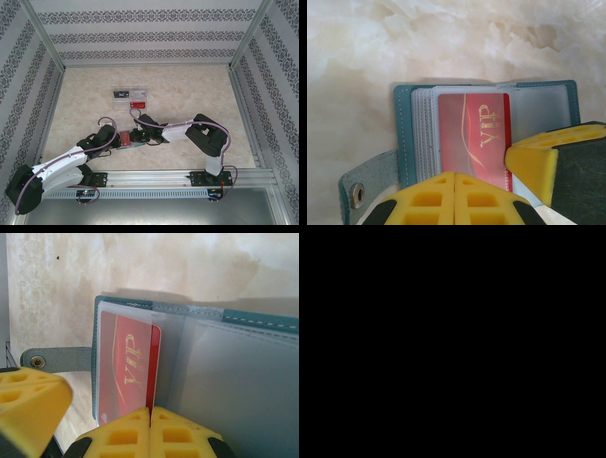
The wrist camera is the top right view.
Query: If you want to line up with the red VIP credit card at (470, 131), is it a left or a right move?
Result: Looks like right.
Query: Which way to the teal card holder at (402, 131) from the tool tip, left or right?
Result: Left.
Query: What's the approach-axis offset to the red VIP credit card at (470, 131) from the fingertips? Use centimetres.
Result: 3.8 cm forward.
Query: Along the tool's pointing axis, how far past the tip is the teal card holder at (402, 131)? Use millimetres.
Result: The teal card holder at (402, 131): 32 mm.
